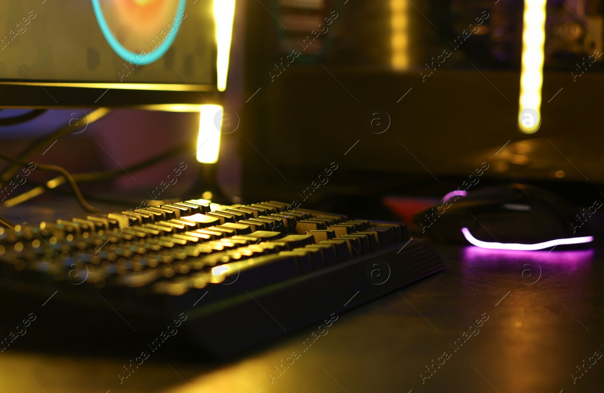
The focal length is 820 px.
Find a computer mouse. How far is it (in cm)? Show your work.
Location: (506, 218)
Endpoints: (415, 216), (585, 220)
Size in pixels = sqrt((585 - 415)^2 + (220 - 216)^2) = 170 px
Actual size ≈ 12.2 cm
Distance = focal length * actual size / size in pixels = 820 * 12.2 / 170 = 58.8 cm
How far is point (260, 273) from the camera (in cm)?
43.0
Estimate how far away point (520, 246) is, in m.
0.586
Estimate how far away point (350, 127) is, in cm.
70.4
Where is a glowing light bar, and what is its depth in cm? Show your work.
Location: (523, 245)
Endpoints: (466, 239), (592, 241)
Size in pixels = sqrt((592 - 466)^2 + (241 - 239)^2) = 126 px
Actual size ≈ 9.0 cm
Distance = focal length * actual size / size in pixels = 820 * 9.0 / 126 = 58.6 cm
